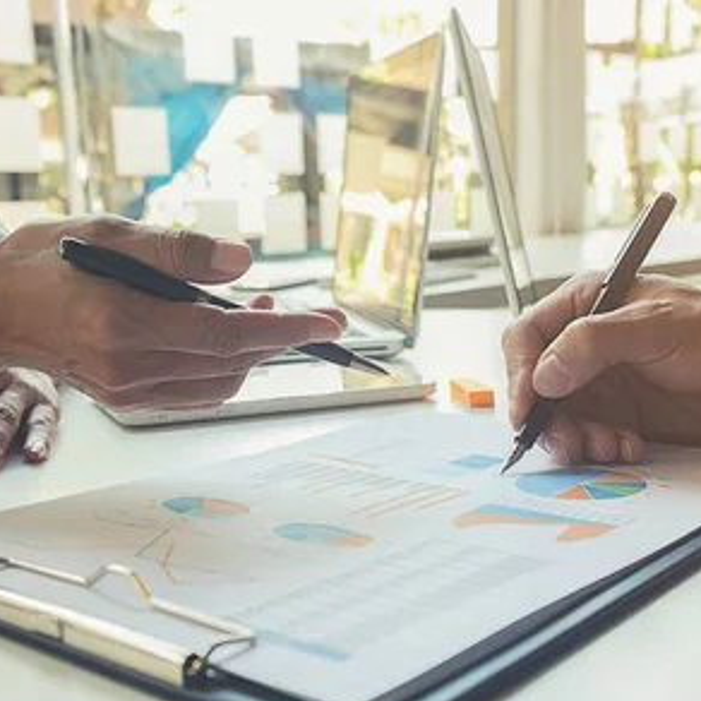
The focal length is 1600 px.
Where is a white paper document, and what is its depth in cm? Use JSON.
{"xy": [349, 548], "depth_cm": 57.9}
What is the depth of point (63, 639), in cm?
51.1
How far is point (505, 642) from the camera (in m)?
0.50
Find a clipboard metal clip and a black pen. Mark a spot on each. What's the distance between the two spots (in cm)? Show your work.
Clipboard metal clip: at (92, 627), depth ~ 50.3 cm
Black pen: at (188, 294), depth ~ 66.0 cm
Offset across the image ~ 12.4 cm
Depth offset = 66.0 - 50.3 = 15.7 cm
Distance = sqrt(offset across the image**2 + depth offset**2) = sqrt(12.4**2 + 15.7**2) = 20.0 cm
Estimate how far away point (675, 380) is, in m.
0.72
